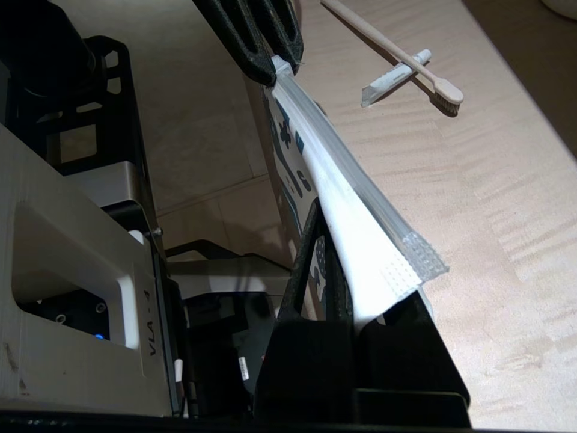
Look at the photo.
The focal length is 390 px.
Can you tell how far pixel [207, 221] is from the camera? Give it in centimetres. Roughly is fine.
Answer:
112 cm.
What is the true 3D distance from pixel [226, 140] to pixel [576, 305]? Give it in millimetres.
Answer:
1126 mm.
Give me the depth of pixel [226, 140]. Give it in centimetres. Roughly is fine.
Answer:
124 cm.
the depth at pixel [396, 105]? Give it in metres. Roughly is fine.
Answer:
0.30 m.
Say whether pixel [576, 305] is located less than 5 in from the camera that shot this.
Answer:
No.
